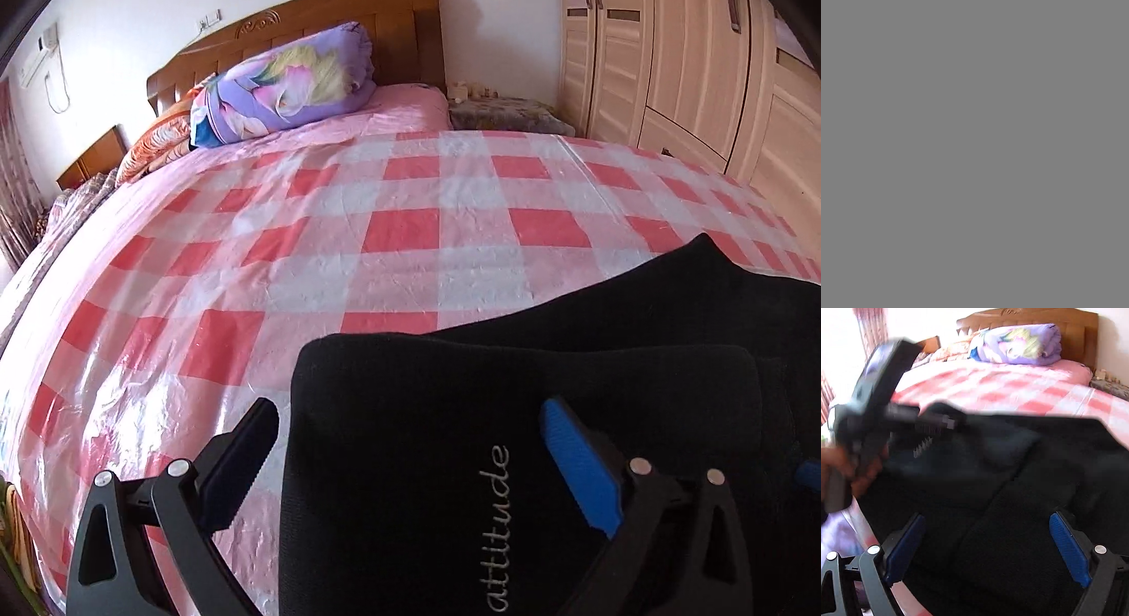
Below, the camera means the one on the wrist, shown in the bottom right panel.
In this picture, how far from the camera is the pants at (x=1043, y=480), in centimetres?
15.6 centimetres
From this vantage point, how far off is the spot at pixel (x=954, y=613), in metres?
0.086 metres
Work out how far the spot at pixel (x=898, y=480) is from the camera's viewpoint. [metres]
0.188 metres
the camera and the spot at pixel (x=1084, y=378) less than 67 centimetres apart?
No
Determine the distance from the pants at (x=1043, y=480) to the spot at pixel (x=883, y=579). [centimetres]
15.3 centimetres
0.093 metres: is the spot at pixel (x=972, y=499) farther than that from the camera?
Yes
